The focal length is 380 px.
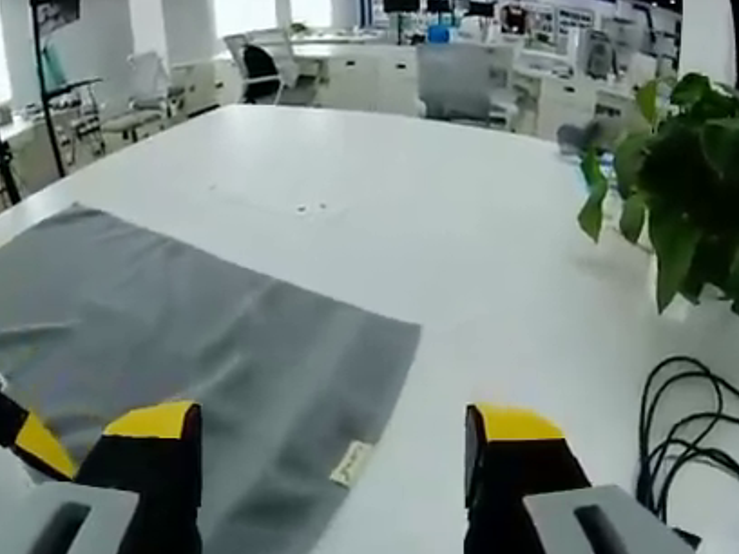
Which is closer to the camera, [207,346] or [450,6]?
[207,346]

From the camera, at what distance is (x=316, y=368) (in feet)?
1.10

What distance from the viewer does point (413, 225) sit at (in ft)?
1.76

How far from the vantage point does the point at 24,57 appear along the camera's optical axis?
230.0 centimetres

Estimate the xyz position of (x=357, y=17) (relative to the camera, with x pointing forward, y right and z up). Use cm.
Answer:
(563.1, -8.6, 458.9)

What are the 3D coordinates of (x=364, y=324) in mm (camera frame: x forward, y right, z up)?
(381, -4, -48)

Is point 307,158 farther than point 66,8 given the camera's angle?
No

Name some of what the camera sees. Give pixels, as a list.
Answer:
- black cable coil (694, 440)

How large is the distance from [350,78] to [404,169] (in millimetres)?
2348

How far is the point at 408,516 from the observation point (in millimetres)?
232

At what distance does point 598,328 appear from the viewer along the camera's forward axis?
0.37m

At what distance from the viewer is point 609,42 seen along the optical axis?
2335 millimetres

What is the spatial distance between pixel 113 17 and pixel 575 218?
17.691 feet

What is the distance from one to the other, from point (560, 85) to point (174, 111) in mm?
3537

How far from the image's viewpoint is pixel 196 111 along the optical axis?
3696mm

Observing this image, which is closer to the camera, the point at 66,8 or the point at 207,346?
the point at 207,346

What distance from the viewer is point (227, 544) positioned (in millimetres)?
203

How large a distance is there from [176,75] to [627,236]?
13.764 feet
